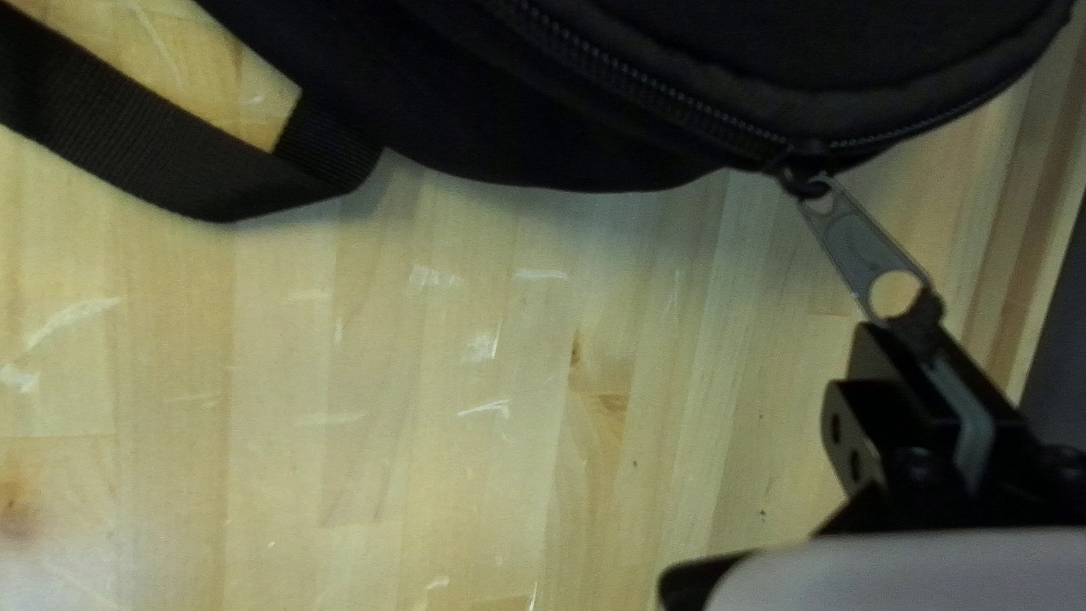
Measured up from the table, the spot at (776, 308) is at 0 cm.
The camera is 23 cm above the table.
